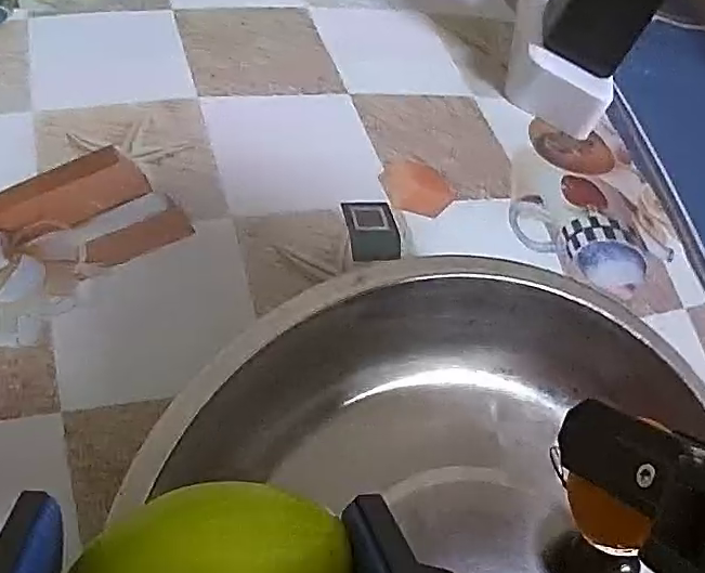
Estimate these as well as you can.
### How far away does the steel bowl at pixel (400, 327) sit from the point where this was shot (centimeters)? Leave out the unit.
21.0

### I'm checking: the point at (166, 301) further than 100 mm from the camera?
Yes

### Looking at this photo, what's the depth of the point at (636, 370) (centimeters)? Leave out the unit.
22.8

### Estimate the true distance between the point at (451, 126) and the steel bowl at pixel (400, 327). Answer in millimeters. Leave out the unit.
122

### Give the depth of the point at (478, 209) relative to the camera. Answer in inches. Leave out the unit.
10.7

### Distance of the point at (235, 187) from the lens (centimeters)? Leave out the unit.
24.0

